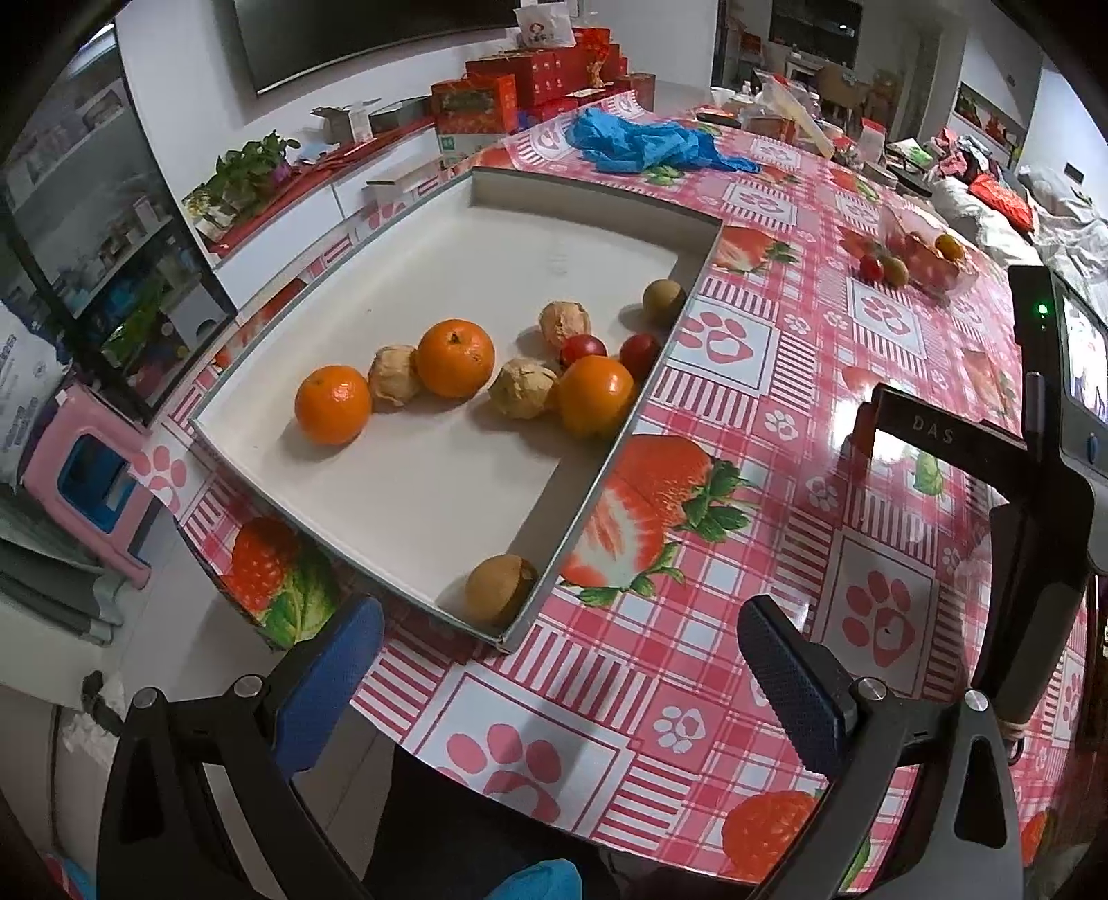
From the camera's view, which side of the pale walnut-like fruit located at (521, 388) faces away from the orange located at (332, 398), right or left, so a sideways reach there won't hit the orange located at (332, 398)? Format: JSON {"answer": "right"}
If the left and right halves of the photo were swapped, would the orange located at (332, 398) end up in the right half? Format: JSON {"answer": "yes"}
